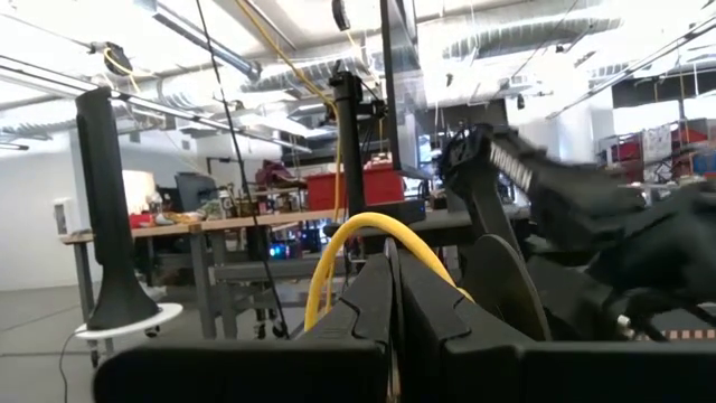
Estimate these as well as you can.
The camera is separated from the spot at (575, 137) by 5.09 m.
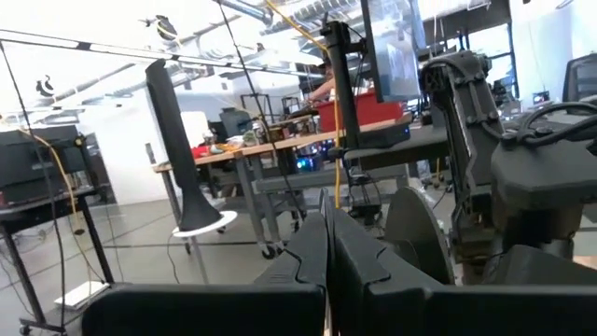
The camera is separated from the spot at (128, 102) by 5.43 m.
